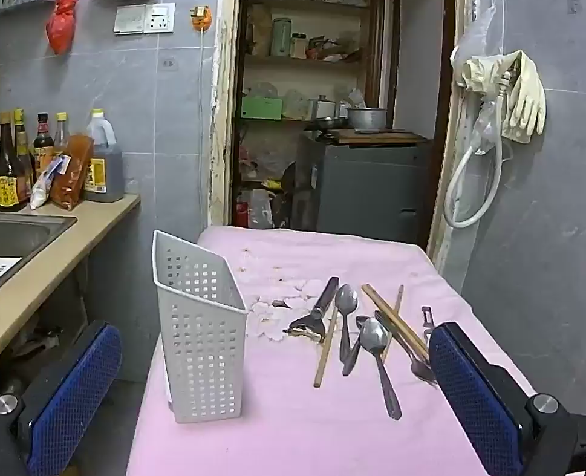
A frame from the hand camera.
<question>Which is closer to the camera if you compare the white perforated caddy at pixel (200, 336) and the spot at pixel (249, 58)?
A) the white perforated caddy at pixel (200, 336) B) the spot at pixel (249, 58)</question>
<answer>A)</answer>
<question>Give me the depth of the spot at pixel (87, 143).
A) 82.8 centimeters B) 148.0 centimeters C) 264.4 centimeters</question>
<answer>A)</answer>
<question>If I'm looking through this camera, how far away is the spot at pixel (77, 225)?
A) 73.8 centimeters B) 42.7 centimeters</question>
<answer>A)</answer>
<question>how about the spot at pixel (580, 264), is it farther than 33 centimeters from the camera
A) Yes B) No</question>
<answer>A)</answer>
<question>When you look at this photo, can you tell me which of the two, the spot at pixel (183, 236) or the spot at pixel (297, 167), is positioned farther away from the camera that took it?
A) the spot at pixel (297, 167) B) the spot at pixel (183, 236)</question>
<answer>A)</answer>
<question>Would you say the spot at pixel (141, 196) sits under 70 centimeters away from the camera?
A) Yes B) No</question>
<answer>B)</answer>
